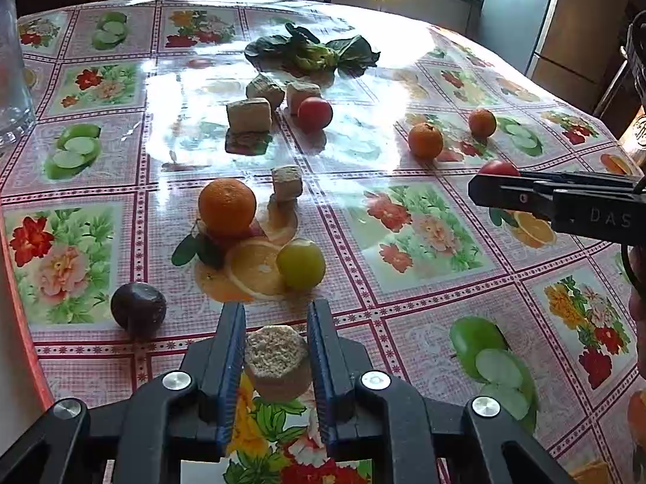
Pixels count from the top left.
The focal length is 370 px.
In standard image pixel coordinates, would the check x(the green-yellow fruit seen at <301, 265>) > x(the dark plum seen at <139, 306>) pass?
=> yes
Taking horizontal pixel position as a number rising toward the right, does the dark plum seen at <139, 306> score higher than the green-yellow fruit seen at <301, 265>?
=> no
